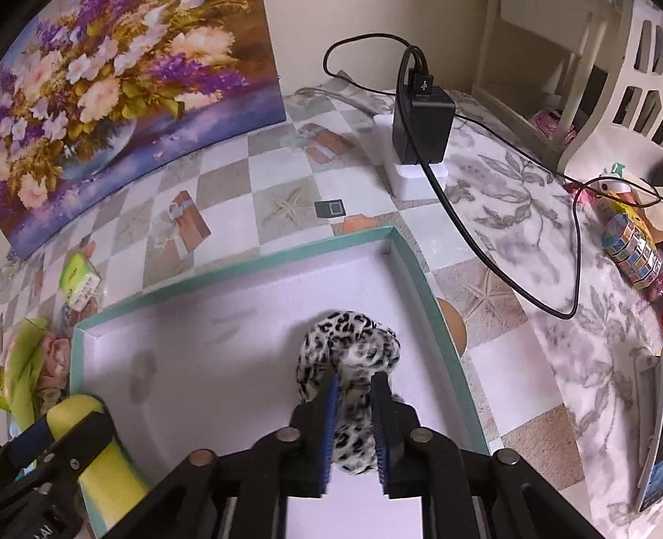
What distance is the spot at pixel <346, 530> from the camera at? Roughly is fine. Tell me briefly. Somewhere near 12 cm.
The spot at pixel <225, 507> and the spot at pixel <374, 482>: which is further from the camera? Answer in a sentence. It would be the spot at pixel <374, 482>.
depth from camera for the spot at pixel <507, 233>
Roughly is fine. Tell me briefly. About 22 cm from the camera.
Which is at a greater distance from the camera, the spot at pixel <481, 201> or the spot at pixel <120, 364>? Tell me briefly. Probably the spot at pixel <481, 201>.
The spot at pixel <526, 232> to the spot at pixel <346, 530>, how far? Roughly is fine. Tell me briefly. Straight line: 29 cm.
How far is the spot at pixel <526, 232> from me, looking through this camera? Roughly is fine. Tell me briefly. About 22 cm from the camera.
